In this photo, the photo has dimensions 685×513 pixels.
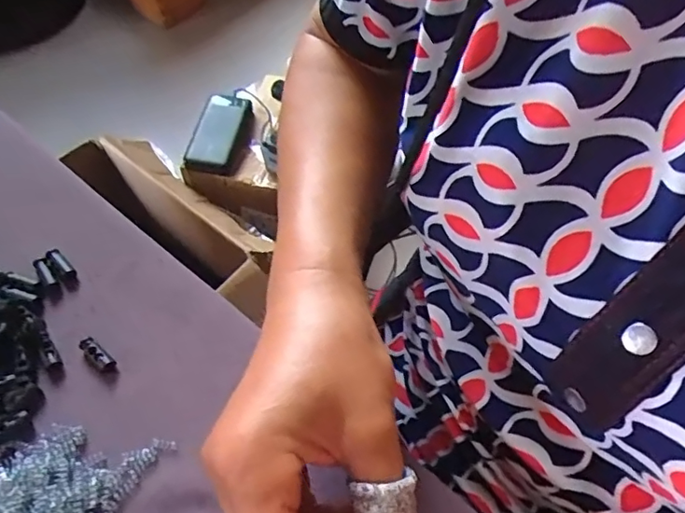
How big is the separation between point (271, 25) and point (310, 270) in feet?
5.610

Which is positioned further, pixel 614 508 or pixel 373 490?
pixel 614 508

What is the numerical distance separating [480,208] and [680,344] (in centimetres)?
8.3

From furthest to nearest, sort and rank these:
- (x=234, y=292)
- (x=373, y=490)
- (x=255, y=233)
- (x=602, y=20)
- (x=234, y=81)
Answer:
(x=234, y=81), (x=255, y=233), (x=234, y=292), (x=373, y=490), (x=602, y=20)

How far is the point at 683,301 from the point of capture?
0.172 meters

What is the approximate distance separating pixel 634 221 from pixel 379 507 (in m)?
0.134

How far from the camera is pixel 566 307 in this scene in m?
0.200

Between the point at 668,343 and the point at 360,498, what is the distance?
0.118 m

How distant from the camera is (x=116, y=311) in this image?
33.5cm

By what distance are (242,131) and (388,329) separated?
60.3 cm

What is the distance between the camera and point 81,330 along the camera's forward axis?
32.7 cm

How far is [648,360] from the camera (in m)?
0.180

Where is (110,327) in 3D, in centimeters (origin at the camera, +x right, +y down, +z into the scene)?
(-14.0, 4.3, 33.1)

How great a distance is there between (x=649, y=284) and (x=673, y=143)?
0.045 metres

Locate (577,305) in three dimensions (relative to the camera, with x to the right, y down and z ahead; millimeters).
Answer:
(84, 18, 197)

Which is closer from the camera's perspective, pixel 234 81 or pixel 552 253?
pixel 552 253

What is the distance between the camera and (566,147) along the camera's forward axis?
19.0 centimetres

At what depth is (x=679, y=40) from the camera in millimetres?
166

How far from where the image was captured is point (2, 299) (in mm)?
332

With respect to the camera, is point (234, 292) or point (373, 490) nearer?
point (373, 490)

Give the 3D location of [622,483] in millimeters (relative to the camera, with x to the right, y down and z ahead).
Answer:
(119, 96, 233)

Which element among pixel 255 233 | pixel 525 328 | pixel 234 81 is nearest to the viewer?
pixel 525 328

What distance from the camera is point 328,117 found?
0.309m
